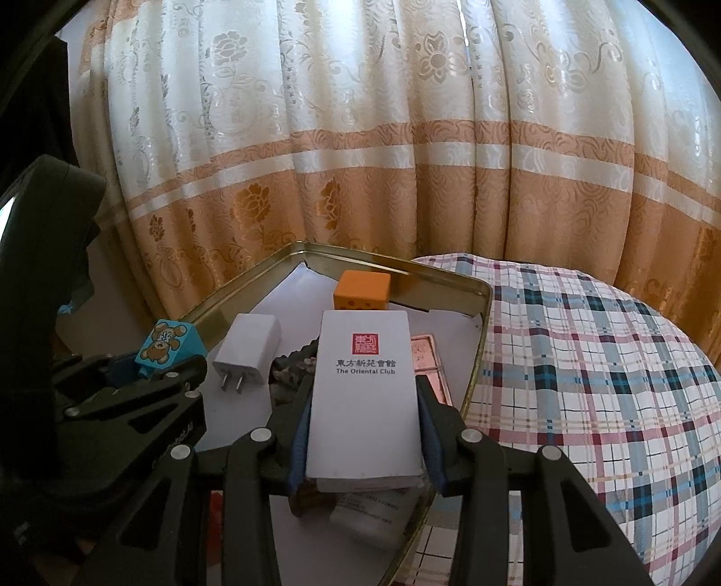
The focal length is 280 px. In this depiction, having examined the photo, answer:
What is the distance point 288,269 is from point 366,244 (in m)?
0.253

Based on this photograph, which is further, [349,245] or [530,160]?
[349,245]

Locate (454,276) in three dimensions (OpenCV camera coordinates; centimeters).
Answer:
(7.3, -2.7, 21.4)

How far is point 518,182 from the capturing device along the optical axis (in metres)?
0.288

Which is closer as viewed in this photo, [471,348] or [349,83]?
[471,348]

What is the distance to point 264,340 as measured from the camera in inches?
7.58

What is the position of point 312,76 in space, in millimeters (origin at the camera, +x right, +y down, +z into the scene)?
(-74, -338, 289)

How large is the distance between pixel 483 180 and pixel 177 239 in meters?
0.752

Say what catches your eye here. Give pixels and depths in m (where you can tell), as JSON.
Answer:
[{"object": "small tube", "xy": [373, 514], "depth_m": 0.089}, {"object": "plaid cloth", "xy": [586, 383], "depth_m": 0.163}, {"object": "curtain", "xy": [360, 157], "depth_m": 0.416}, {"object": "tray", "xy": [482, 315]}]

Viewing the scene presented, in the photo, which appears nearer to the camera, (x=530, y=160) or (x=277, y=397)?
(x=277, y=397)

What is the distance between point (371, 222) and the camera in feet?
1.511

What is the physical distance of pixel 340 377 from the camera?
11.0cm

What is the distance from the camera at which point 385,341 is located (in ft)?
0.401

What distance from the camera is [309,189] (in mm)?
380

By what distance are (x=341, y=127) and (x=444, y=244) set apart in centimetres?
25.8

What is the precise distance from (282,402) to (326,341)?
0.202ft

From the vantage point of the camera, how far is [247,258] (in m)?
0.525

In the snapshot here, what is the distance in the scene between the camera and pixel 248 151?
0.423 m
